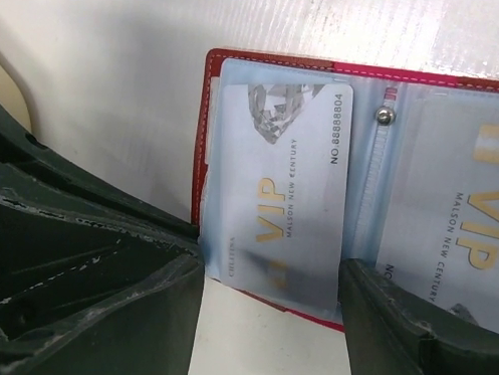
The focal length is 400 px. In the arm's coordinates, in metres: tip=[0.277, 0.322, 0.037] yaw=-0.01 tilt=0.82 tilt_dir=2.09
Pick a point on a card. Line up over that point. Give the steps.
Card: pixel (285, 132)
Spot straight below the gripper: (285, 259)
Error right in the picture ≈ 0.000 m
Error up in the picture ≈ 0.050 m
Picture right, in the arm's axes = (cos(yaw), sin(yaw)) = (cos(-0.01), sin(-0.01)) = (1.000, -0.010)
Picture up, in the arm's axes = (-sin(yaw), cos(yaw)) = (0.010, 1.000)
Move = error right × picture right + error up × picture up = 0.000 × (1.000, -0.010) + 0.050 × (0.010, 1.000) = (0.001, 0.050) m
Target = tip + move = (0.277, 0.322) + (0.001, 0.050) = (0.278, 0.372) m
Distance to move = √(0.001² + 0.050²) = 0.050 m
Lined up before moving (within 0.02 m)? 0.050 ≥ 0.02, so no
